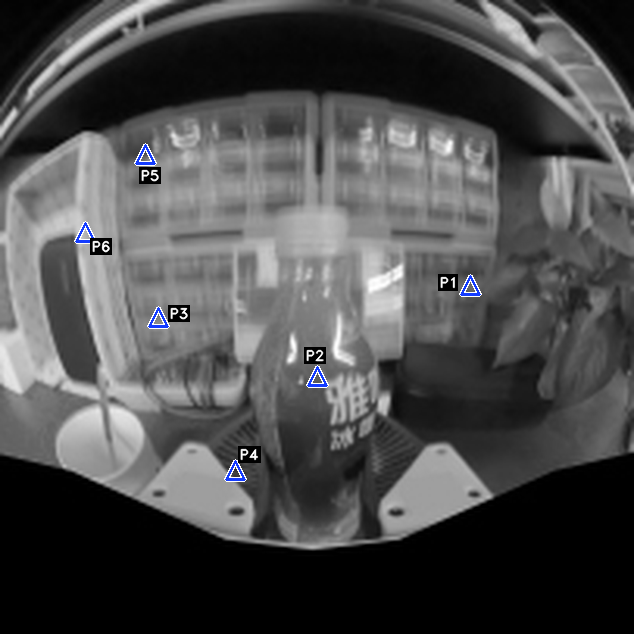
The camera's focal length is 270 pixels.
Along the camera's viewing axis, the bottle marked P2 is 8.5 centimetres out.
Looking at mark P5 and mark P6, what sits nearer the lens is mark P6.
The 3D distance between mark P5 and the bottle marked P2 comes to 36.5 centimetres.
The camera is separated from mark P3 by 34.2 centimetres.
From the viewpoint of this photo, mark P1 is 37.1 centimetres away.
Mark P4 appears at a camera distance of 8.5 centimetres.
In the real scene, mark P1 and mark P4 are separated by 40.3 centimetres, point to point.
